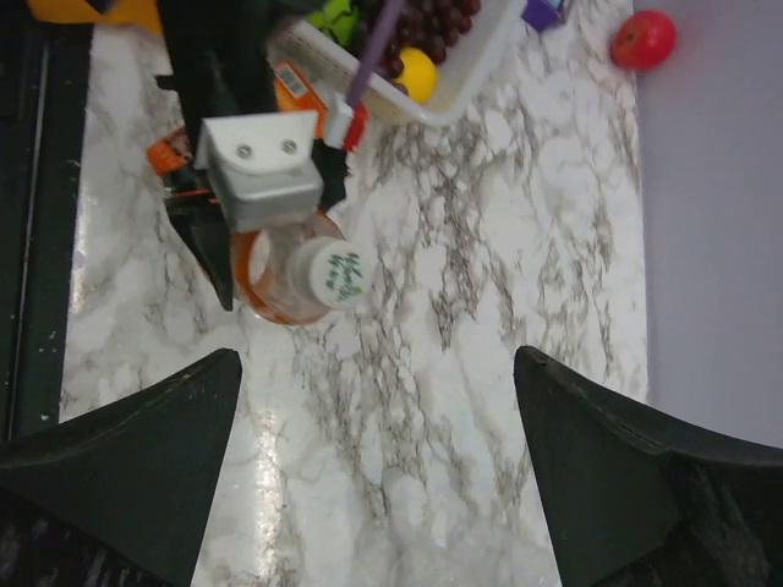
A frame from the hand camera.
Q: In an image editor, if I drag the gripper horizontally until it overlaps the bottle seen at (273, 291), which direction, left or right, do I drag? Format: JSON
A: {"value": "left"}
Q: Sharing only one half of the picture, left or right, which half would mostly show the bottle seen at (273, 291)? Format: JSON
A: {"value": "left"}
